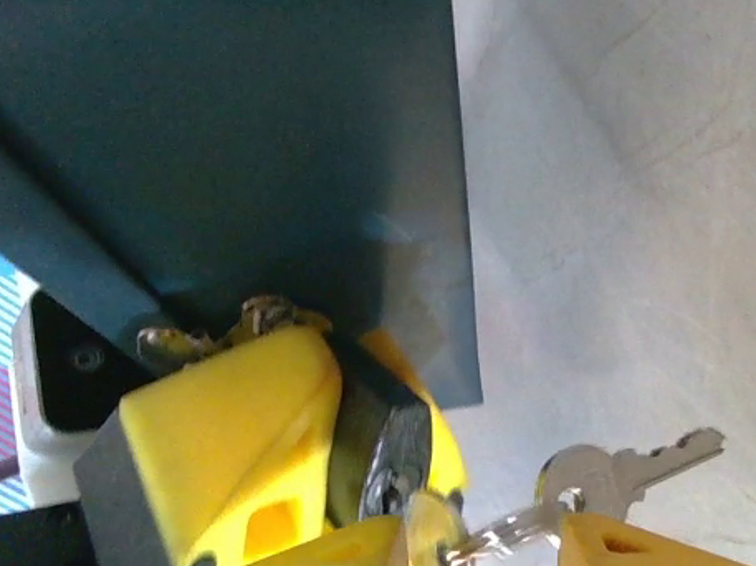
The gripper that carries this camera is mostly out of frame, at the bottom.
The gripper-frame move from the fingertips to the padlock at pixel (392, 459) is 1.4 centimeters left, 0.5 centimeters up and 1.4 centimeters forward.
